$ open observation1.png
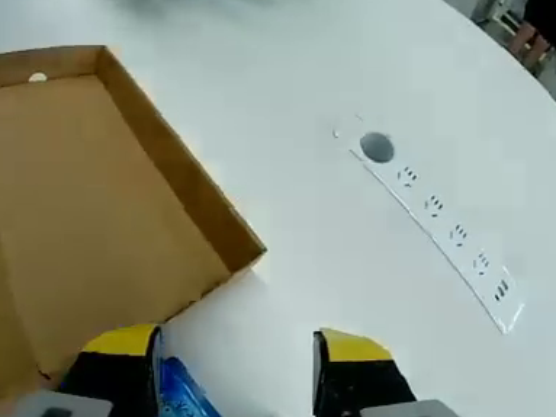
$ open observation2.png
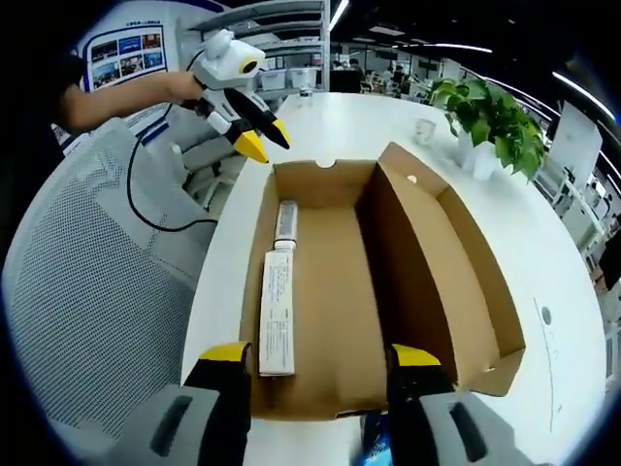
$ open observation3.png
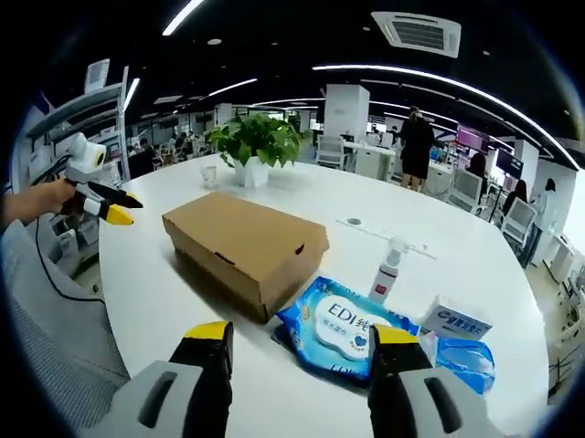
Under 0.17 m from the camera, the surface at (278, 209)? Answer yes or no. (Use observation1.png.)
no
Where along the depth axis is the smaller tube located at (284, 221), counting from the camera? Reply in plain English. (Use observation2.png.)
I'd say 0.277 m.
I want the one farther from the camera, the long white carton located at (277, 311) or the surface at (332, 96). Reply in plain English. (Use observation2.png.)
The surface at (332, 96) is further away.
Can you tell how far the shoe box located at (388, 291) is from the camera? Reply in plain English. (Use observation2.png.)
I'd say 0.234 m.
